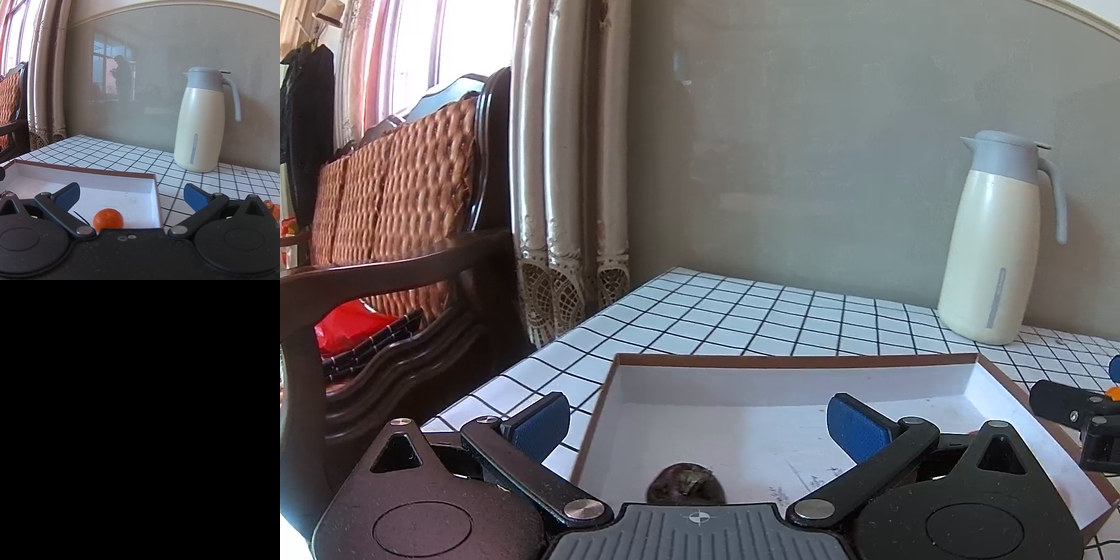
What's the distance between the orange located at (x=108, y=219) and the cream thermos jug located at (x=201, y=123)?
A) 611 mm
B) 302 mm

B) 302 mm

Looking at this photo, what's the depth of the orange located at (x=108, y=219)?
A) 194 mm
B) 117 mm
C) 323 mm
D) 71 mm

A) 194 mm

what depth is the cream thermos jug located at (x=201, y=123) at
A) 375 mm
B) 101 mm
C) 157 mm
D) 242 mm

A) 375 mm

